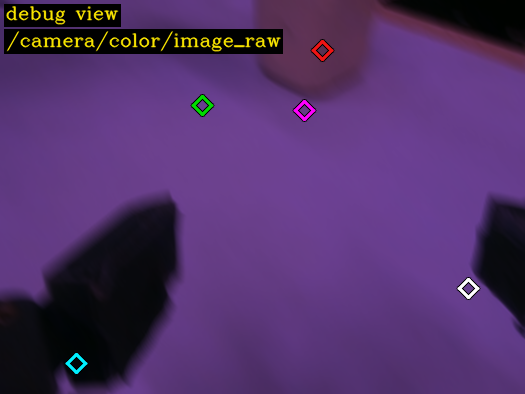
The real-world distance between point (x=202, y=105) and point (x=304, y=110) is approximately 8.4 cm.
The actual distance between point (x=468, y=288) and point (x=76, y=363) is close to 18.2 cm.
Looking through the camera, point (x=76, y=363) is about 6.6 cm away.
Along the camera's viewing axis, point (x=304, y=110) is 29.2 cm out.
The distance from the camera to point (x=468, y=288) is 18.0 cm.
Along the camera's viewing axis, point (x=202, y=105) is 29.9 cm out.
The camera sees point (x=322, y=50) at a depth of 27.1 cm.
